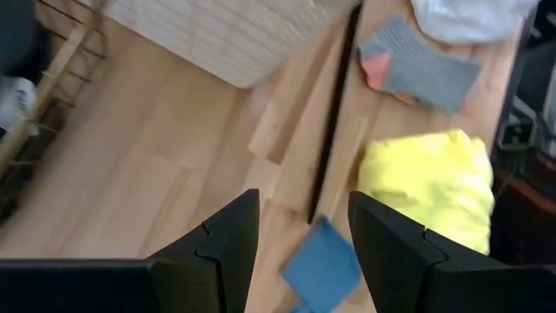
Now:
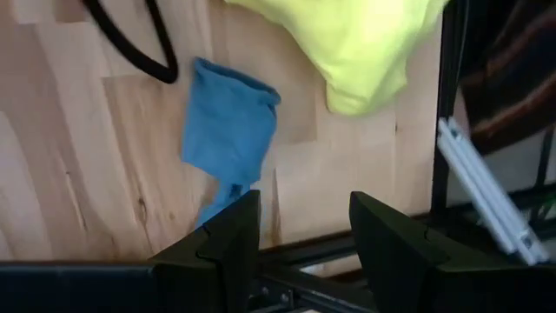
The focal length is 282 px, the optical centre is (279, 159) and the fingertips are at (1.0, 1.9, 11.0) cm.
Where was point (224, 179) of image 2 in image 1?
[312, 306]
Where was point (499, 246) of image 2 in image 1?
out of view
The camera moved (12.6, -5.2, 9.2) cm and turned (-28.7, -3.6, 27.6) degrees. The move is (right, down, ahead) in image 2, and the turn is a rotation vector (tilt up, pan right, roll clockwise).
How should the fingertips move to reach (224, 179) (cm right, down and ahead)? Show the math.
Same point in image 1: (312, 306)
Lens distortion: small
Without the rotation = (312, 306) rotated by (28.7, 3.6, -27.6) degrees = (353, 127)
Shift in x = 353 - 224 = 129 px
Pixels from centre = 353 - 279 = 74 px
Depth = (focal length * move right - pixels from centre * move ahead) / shift = (282 * 12.6 - 74 * 9.2) / 129 = (3553.2 - 680.8) / 129 = 2872.4 / 129 = 22.3 cm
Right of the camera = (x - centre x) * depth / focal length = (224 - 279) * 22.3 / 282 = -4.3 cm
Down from the camera = (y - centre y) * depth / focal length = (179 - 159) * 22.3 / 282 = 1.6 cm
Offset = (right, down, depth) - fingertips = (-4.3, 1.6, 22.3) - (1.0, 1.9, 11.0) = (-5.3, -0.3, 11.3) cm
If I closed now, would that point be between the fingertips? no
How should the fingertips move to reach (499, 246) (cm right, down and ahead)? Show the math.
Same point in image 1: out of view, so can't triangulate
Depth ~ 26.8 cm
Right of the camera ~ 21.2 cm
Down from the camera ~ 8.4 cm
Offset = (right, down, depth) - fingertips = (21.2, 8.4, 26.8) - (1.0, 1.9, 11.0) = (20.2, 6.5, 15.8) cm
If I closed now, would that point be between the fingertips? no
